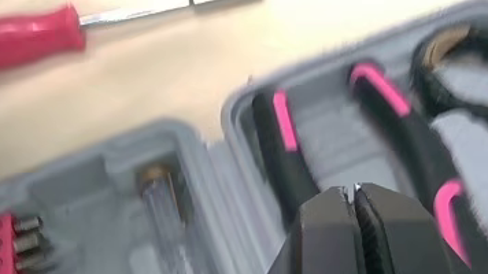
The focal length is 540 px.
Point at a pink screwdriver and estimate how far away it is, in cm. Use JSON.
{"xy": [8, 41], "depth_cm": 25.1}
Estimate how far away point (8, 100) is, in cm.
24.9
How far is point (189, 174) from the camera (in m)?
0.18
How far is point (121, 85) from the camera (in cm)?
24.3
